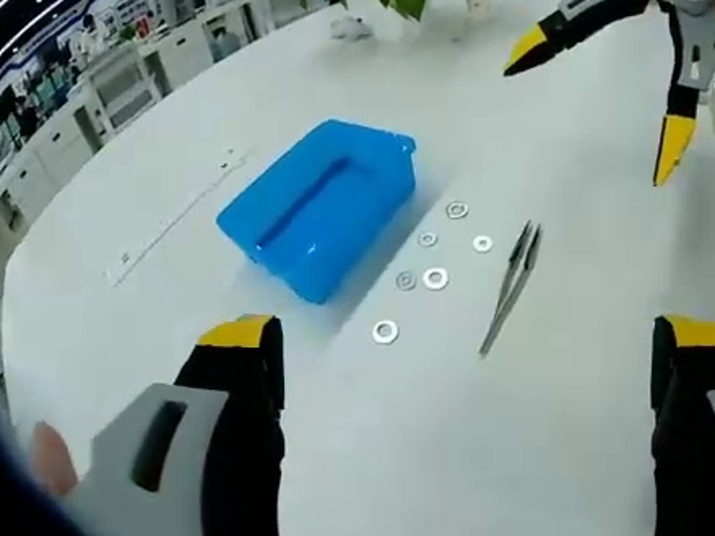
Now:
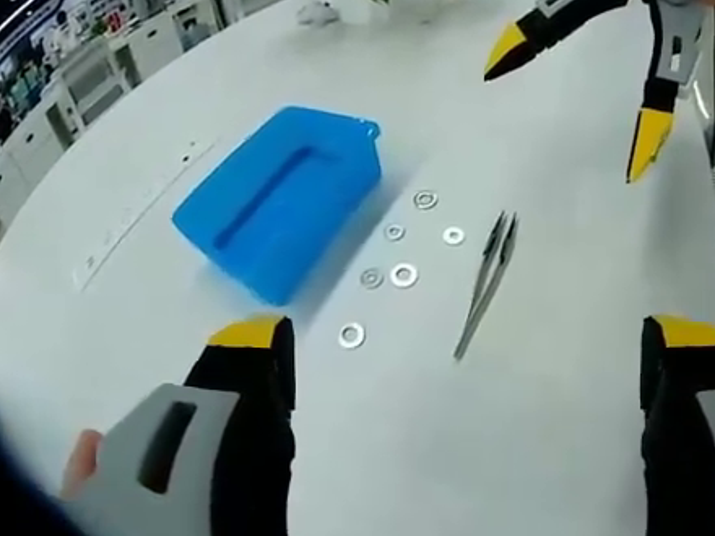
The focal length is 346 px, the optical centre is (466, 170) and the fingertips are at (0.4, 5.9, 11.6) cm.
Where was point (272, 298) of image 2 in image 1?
[311, 296]
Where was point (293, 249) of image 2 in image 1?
[333, 252]
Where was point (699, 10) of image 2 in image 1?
out of view
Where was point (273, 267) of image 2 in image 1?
[313, 268]
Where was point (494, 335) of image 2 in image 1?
[517, 337]
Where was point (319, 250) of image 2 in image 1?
[356, 254]
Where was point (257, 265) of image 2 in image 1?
[298, 266]
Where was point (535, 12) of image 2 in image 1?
[556, 14]
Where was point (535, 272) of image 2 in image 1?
[558, 279]
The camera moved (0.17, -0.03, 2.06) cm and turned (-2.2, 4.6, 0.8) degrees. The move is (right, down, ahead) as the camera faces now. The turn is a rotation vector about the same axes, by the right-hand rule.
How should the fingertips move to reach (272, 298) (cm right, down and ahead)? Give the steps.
Match in image 1: (311, 296)
Lens distortion: too large to triangulate
Depth: about 19.7 cm
Right of the camera: about -13.3 cm
Down from the camera: about 8.7 cm
From the fingertips = (right, down, depth) - fingertips = (-13.3, 8.7, 19.7) - (0.4, 5.9, 11.6) = (-13.7, 2.8, 8.1) cm
Between the fingers? no
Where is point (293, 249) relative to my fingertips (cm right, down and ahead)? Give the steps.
Match in image 1: (333, 252)
Lens distortion: too large to triangulate
Depth: about 20.9 cm
Right of the camera: about -11.7 cm
Down from the camera: about 5.3 cm
From the fingertips = (right, down, depth) - fingertips = (-11.7, 5.3, 20.9) - (0.4, 5.9, 11.6) = (-12.1, -0.6, 9.3) cm
Between the fingers? no
